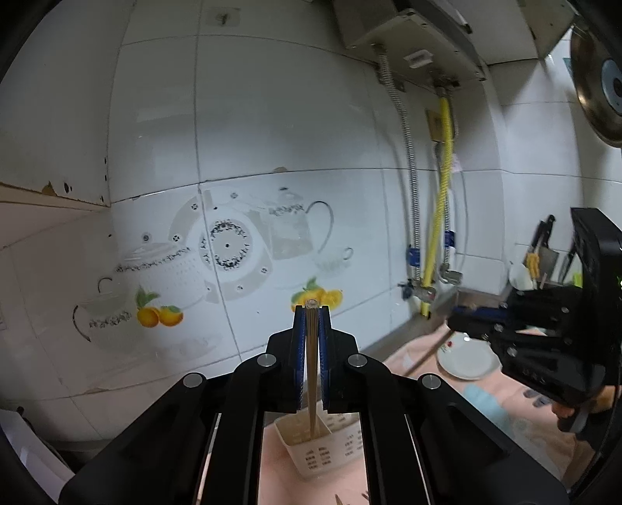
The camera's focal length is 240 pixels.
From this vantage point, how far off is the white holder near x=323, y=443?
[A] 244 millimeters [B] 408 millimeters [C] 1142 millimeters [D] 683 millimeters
A

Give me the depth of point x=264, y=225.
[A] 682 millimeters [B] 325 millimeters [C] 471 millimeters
B

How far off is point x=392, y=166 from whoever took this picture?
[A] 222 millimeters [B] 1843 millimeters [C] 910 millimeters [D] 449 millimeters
D

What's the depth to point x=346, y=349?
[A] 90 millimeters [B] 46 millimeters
A

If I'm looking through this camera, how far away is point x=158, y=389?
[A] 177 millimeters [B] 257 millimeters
B

